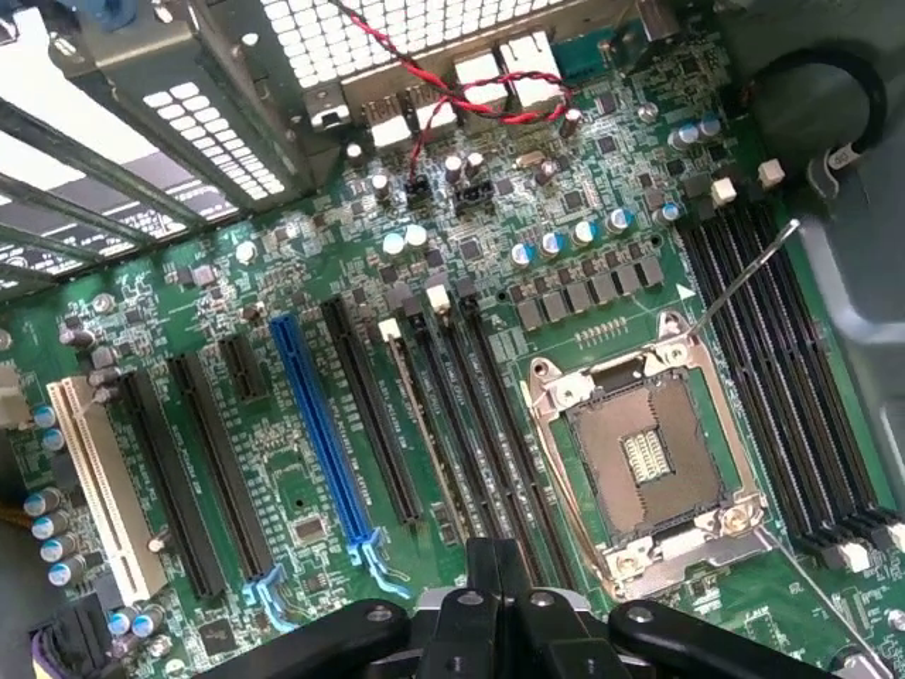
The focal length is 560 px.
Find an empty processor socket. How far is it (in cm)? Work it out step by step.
Pixel: (644, 460)
Edge pixels: (624, 389), (673, 526)
Size in the image = √((673 − 624)² + (526 − 389)²) = 145 px
True size ≈ 5.8 cm
Distance from the camera = focal length × true size / size in the image = 560 × 5.8 / 145 = 22.4 cm
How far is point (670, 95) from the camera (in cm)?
22.7
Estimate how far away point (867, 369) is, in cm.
21.8
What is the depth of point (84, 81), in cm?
11.3
